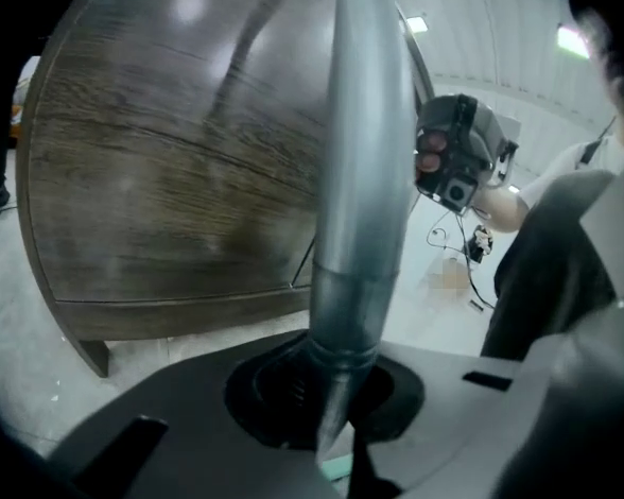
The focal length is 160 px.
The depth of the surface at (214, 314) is 24.6 cm.
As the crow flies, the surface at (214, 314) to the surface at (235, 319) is 4.4 cm.
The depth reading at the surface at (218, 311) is 24.8 cm.
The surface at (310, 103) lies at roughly 15.7 cm from the camera.
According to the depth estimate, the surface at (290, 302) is 35.9 cm from the camera.
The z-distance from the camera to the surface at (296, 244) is 28.2 cm.
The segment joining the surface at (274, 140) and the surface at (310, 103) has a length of 6.9 cm.
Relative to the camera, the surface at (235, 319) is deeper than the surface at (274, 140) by 11.5 cm.
